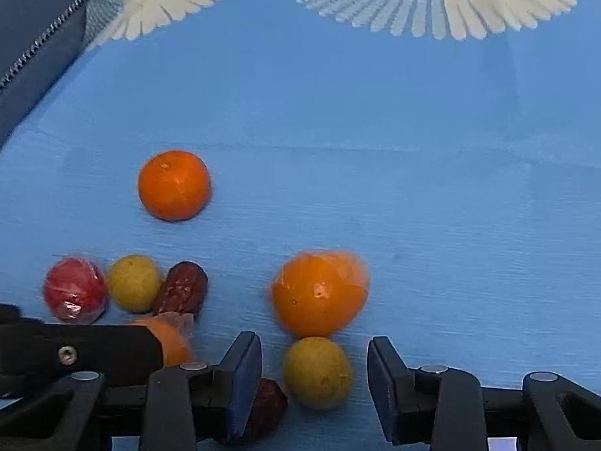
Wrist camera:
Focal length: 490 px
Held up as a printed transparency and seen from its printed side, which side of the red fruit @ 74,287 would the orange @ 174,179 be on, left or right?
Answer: right
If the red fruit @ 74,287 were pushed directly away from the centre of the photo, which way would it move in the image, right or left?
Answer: left
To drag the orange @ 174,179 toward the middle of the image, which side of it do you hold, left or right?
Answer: right
